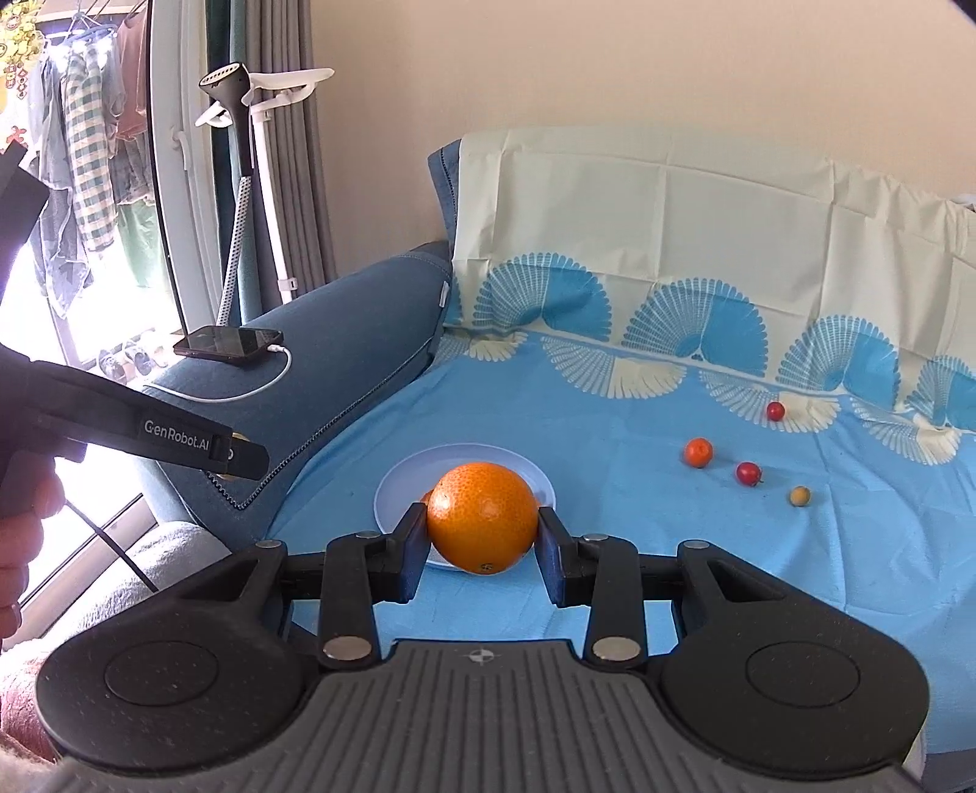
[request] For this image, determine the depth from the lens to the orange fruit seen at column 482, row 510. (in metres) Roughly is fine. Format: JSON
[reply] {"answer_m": 0.12}
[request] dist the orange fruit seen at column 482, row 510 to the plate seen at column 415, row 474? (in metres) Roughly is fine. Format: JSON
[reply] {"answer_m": 0.42}
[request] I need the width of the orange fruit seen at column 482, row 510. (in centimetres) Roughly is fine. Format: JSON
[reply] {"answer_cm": 3}
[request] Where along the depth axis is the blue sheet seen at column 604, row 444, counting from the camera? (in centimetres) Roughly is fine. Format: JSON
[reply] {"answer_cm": 60}
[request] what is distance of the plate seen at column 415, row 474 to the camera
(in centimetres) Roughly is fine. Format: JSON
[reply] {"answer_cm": 53}
